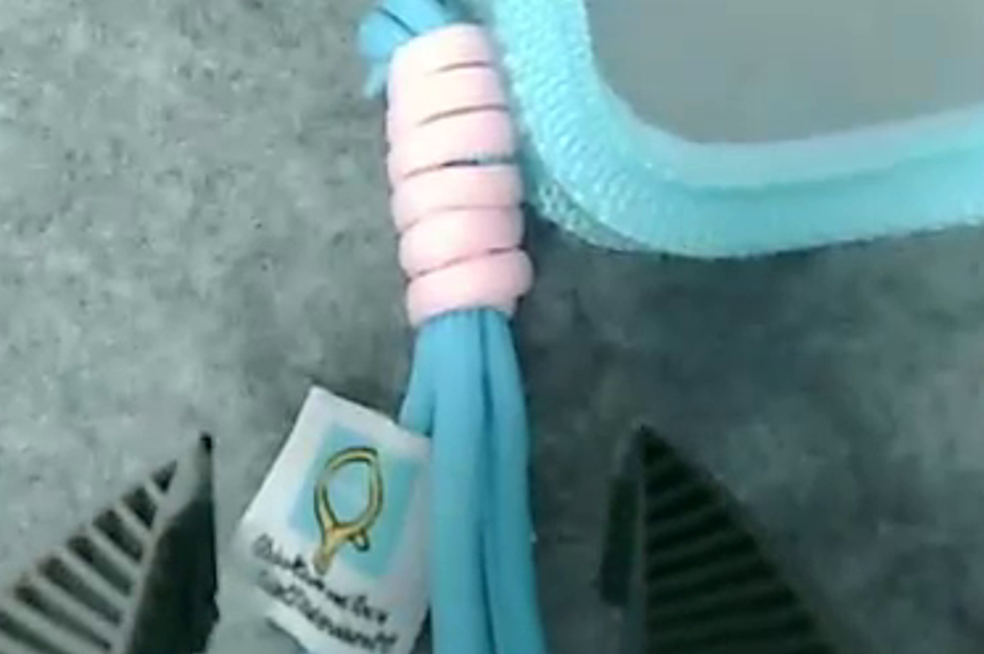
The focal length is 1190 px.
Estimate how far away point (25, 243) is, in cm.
16.5
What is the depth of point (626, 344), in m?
0.140
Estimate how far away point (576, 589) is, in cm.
13.7
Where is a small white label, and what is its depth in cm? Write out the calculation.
Pixel: (331, 534)
Endpoints: (300, 641), (405, 431)
Apparent size = √((405 - 300)² + (641 - 431)²) = 235 px
Real size ≈ 2.7 cm
Distance = focal length × real size / apparent size = 1190 × 2.7 / 235 = 13.7 cm
